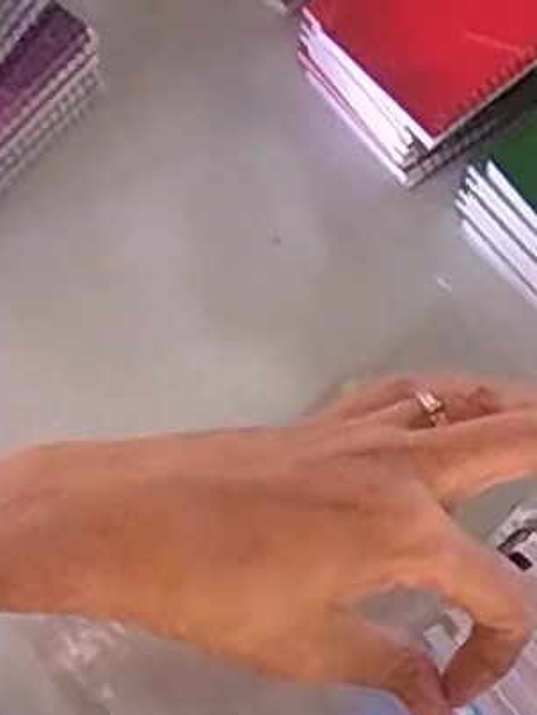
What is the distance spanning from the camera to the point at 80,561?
0.992 feet

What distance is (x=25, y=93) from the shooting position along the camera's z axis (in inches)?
21.04

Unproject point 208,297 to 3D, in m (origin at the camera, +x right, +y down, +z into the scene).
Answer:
(-0.028, -0.028, 0.552)

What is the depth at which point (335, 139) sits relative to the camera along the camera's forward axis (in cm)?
57.6

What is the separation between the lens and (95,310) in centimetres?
54.9

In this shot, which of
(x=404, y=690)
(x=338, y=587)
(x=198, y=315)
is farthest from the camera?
(x=198, y=315)

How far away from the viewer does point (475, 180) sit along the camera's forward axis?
1.755ft

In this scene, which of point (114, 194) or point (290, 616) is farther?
point (114, 194)

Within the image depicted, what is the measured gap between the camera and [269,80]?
58.3 cm

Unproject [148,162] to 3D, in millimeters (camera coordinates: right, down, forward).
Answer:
(-59, -96, 571)

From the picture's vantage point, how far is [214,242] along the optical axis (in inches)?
21.98

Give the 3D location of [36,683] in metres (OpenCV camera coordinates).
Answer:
(-0.101, 0.142, 0.515)

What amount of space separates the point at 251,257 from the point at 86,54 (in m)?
0.123

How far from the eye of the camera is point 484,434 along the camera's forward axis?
0.317 m

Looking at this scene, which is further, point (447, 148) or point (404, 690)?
point (447, 148)

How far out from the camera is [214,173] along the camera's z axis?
1.866ft

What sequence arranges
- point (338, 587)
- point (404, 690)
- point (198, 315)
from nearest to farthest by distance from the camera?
1. point (338, 587)
2. point (404, 690)
3. point (198, 315)

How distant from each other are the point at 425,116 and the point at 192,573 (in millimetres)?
280

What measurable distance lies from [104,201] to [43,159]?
0.120ft

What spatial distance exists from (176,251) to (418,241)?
0.119 meters

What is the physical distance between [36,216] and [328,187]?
14.3cm

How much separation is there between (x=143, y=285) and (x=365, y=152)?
5.09 inches
